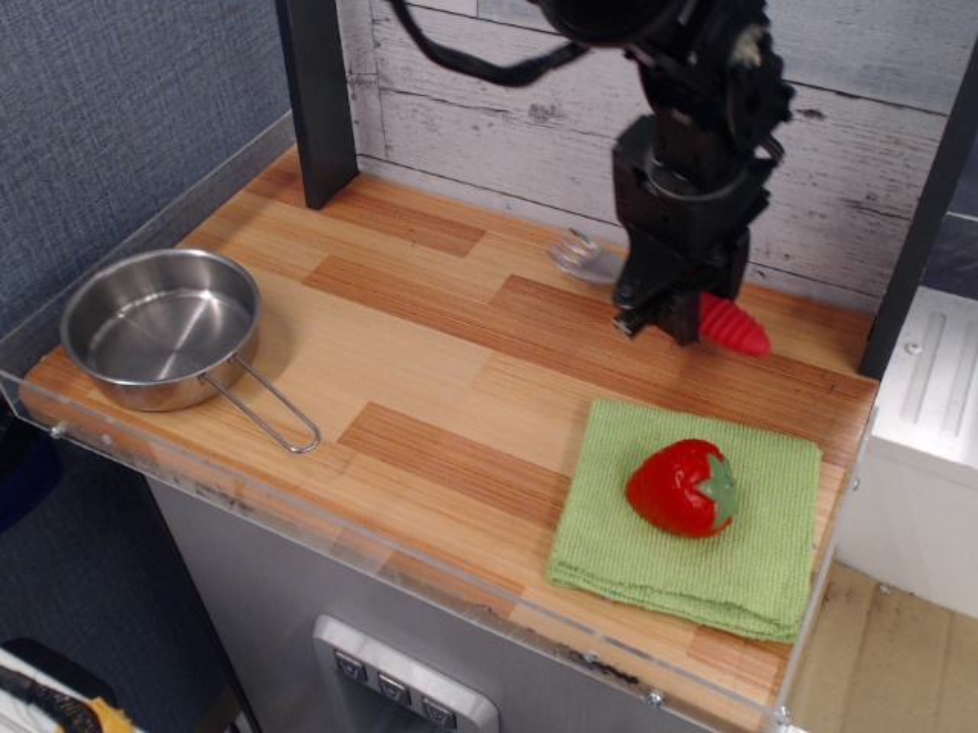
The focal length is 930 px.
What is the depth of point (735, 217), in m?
0.419
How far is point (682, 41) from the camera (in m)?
0.294
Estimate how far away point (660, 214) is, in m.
0.403
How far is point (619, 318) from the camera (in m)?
0.422
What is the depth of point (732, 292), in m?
0.466
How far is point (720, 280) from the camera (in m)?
0.462
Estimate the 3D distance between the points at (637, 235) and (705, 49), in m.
0.134
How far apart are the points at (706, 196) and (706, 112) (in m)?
0.036
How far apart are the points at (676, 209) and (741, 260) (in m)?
0.070
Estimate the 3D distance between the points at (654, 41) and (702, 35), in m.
0.020
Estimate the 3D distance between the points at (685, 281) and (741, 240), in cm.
3.4
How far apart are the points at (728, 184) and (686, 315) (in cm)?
7.9
